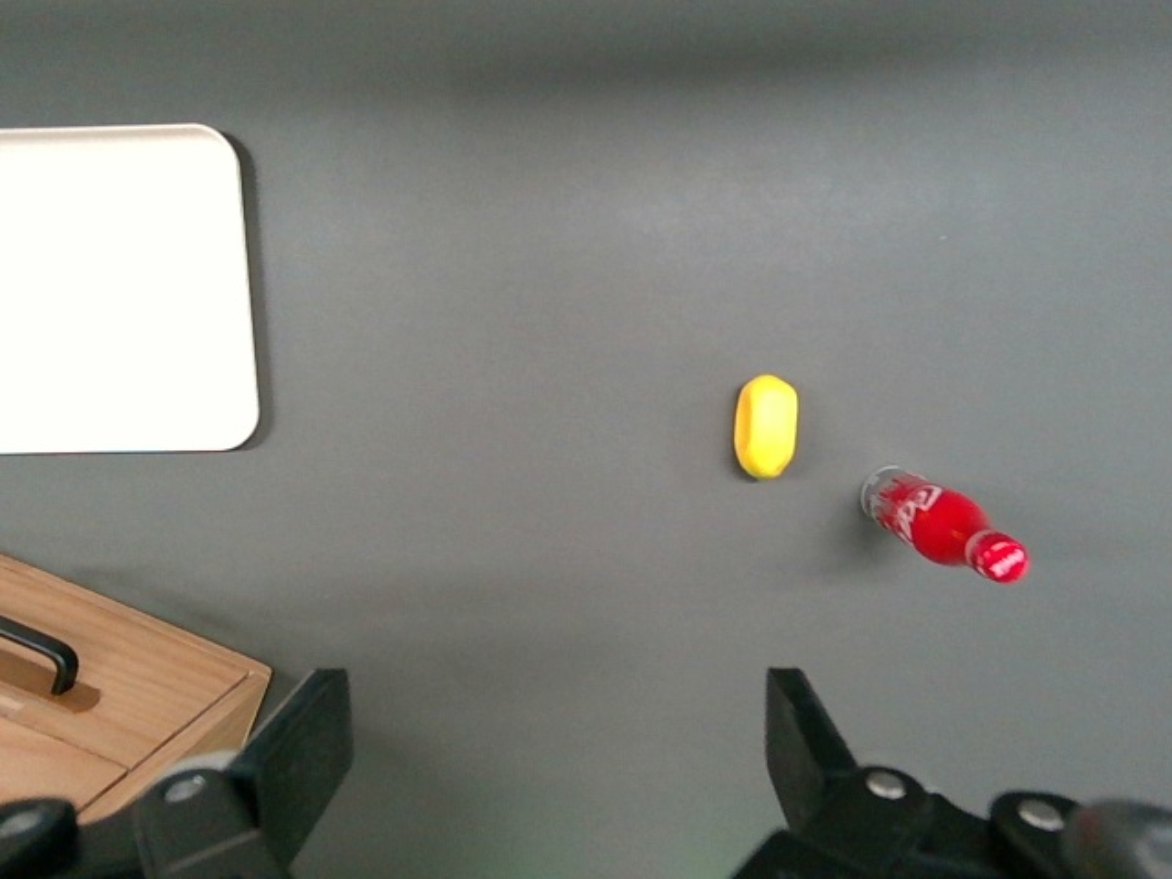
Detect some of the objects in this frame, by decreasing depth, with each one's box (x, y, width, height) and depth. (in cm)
- white rectangular tray: [0, 125, 258, 329], 59.5 cm
- yellow object: [734, 375, 64, 105], 55.8 cm
- wooden box: [0, 555, 271, 265], 53.7 cm
- red soda bottle: [861, 467, 168, 117], 46.5 cm

